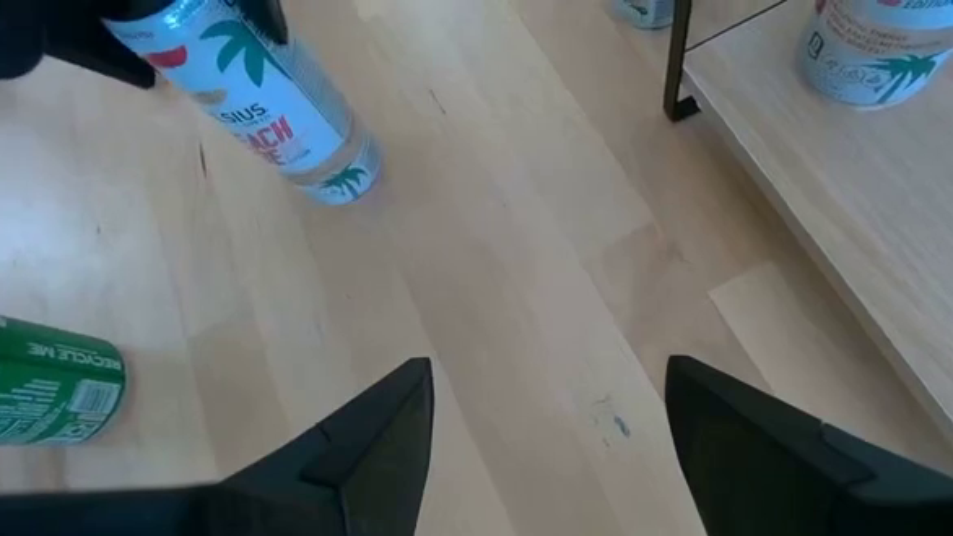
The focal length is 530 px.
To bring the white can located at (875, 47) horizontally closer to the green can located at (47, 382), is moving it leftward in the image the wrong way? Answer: no
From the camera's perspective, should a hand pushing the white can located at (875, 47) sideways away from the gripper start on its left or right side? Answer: left
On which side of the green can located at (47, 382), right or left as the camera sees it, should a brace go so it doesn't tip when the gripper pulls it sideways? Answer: right
